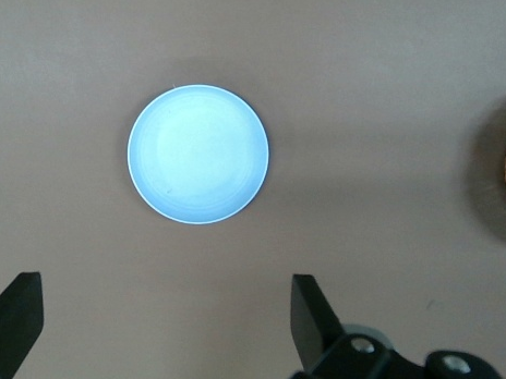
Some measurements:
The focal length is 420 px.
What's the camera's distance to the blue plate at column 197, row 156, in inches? 24.3
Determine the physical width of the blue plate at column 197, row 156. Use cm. 19.8
